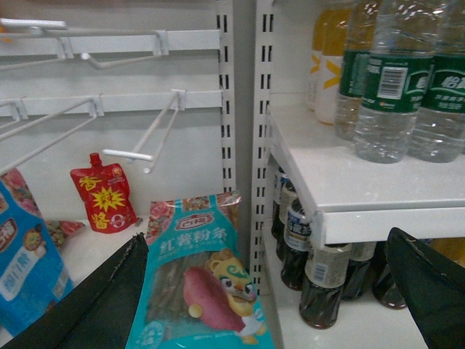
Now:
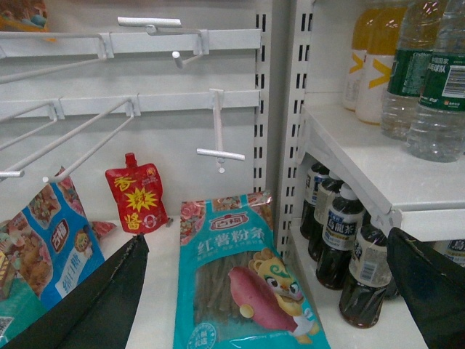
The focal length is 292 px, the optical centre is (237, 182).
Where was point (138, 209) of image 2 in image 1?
[105, 209]
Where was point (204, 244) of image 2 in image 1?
[167, 244]
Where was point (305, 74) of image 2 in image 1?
[269, 75]
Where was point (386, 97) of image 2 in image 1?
[338, 98]
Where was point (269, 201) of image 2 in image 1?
[238, 201]
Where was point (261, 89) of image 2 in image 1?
[226, 89]
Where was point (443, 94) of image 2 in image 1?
[378, 95]
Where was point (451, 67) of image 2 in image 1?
[384, 68]
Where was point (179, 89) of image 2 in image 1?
[142, 89]
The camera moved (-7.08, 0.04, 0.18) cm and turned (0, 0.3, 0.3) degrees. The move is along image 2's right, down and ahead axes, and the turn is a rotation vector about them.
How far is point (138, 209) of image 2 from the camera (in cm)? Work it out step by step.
In image 1: (105, 209)
Lens distortion: small
With the camera's turn undone = (105, 209) rotated by (0, -0.3, -0.3) degrees = (103, 210)
Parallax in x = 103 - 138 = -35 px
Pixels from centre = 103 - 237 = -134 px
Depth = (focal length * move right - pixels from centre * move ahead) / parallax = (292 * (-7.08) - (-134) * 0.18) / (-35) = (-2067.36 - (-24.12)) / (-35) = -2043.24 / (-35) = 58.4 cm
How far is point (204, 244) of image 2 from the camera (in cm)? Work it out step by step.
In image 1: (167, 244)
Lens distortion: small
With the camera's turn undone = (167, 244) rotated by (0, -0.3, -0.3) degrees = (166, 244)
Parallax in x = 166 - 204 = -38 px
Pixels from centre = 166 - 237 = -71 px
Depth = (focal length * move right - pixels from centre * move ahead) / parallax = (292 * (-7.08) - (-71) * 0.18) / (-38) = (-2067.36 - (-12.78)) / (-38) = -2054.58 / (-38) = 54.1 cm
